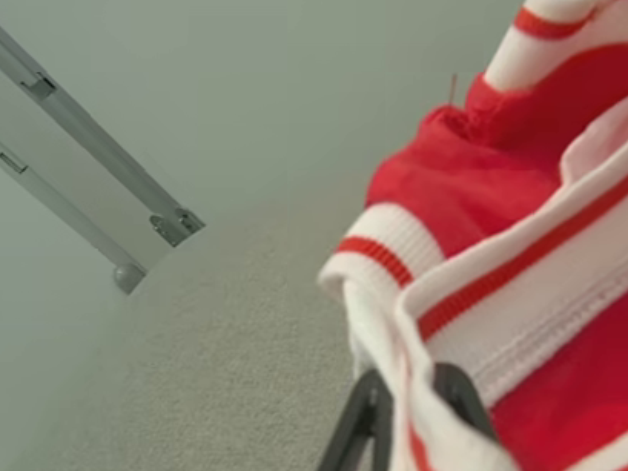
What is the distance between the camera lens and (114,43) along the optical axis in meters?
0.904

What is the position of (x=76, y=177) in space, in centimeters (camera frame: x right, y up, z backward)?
(-30.9, 7.4, -104.0)

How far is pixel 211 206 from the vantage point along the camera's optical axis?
1.052 metres

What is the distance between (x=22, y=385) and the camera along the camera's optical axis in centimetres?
92.7

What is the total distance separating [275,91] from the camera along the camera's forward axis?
0.852 metres

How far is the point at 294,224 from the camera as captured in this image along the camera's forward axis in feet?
1.630

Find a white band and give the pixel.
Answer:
(599, 221)

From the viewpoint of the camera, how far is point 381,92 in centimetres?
79.1

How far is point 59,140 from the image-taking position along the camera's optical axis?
1.039 metres

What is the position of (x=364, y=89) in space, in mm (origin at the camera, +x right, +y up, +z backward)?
(55, 149, -798)

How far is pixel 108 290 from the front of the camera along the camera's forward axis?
101.6 cm

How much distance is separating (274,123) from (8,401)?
45.5 cm
